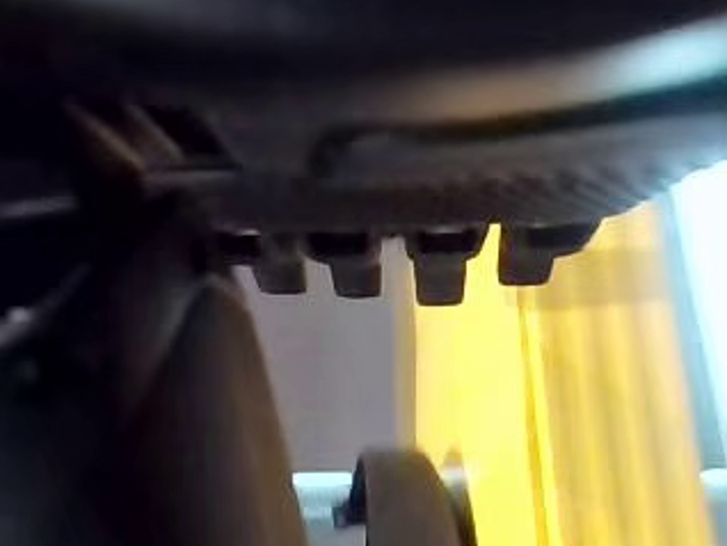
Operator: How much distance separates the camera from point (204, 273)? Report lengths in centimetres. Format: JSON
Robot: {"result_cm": 6.9}
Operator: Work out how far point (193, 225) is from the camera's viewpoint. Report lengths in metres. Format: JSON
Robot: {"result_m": 0.067}
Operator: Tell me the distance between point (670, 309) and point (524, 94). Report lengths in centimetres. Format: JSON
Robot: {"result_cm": 13.3}
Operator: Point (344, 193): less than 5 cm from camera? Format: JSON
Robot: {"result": false}
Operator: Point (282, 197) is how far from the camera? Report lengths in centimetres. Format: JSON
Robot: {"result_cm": 7.0}
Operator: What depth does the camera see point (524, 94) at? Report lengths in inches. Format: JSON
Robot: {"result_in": 2.2}
